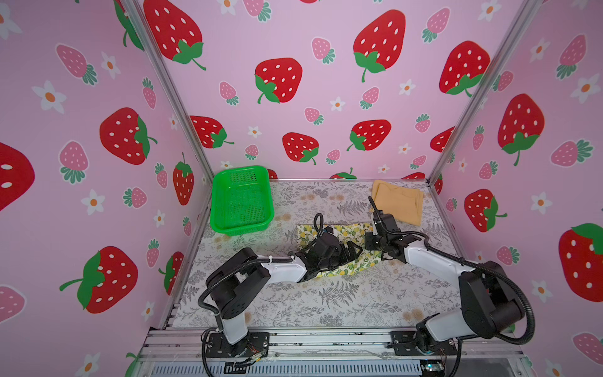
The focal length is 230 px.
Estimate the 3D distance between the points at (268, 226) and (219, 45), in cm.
71.3
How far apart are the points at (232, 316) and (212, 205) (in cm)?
63.7
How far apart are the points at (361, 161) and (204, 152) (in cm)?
78.3
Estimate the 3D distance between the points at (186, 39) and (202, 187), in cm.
63.7
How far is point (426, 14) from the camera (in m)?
0.73
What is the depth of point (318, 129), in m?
1.05
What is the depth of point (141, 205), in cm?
74.7
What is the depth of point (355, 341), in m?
0.77
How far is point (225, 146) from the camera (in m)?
1.11
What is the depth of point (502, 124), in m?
0.81
